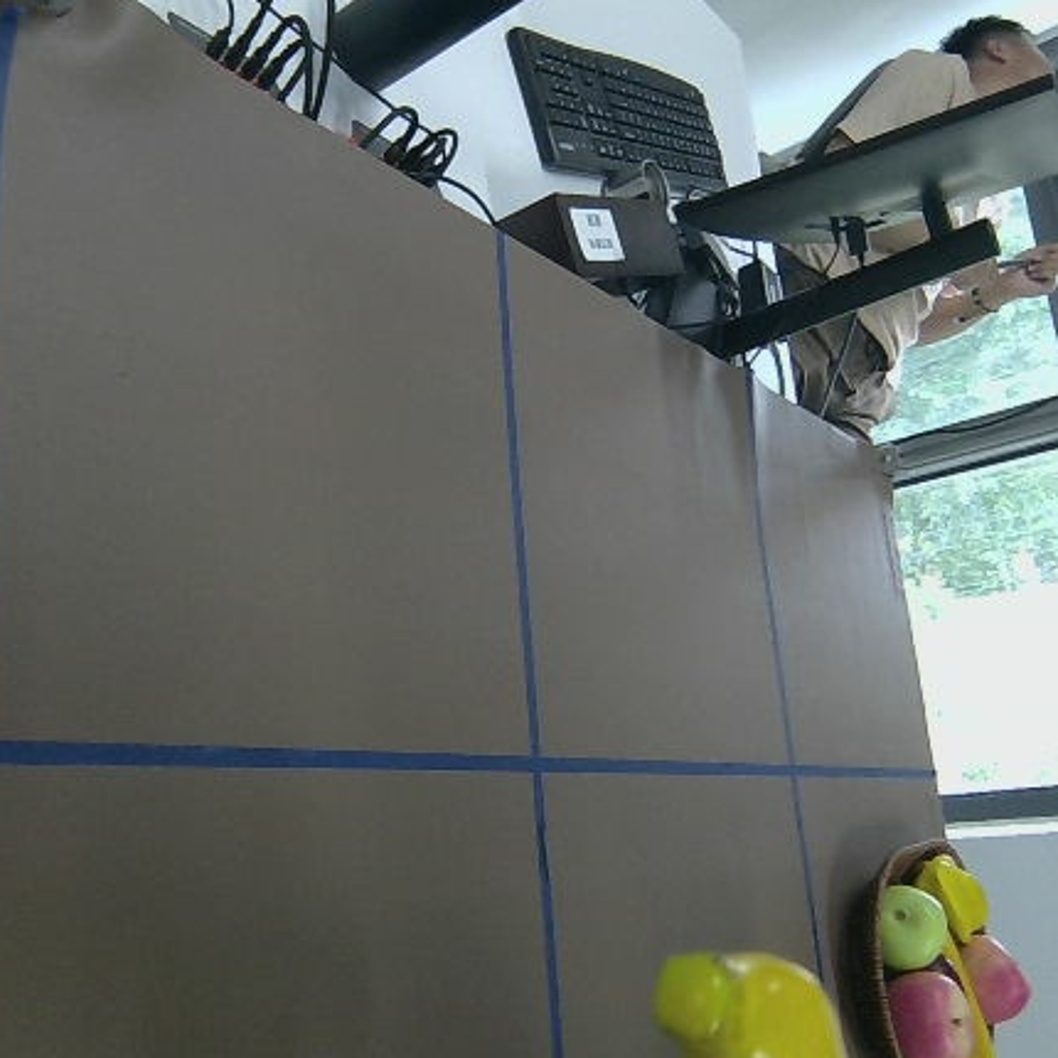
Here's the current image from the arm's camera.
width of the green apple seen at column 911, row 926, in inches? Number only.
2.5
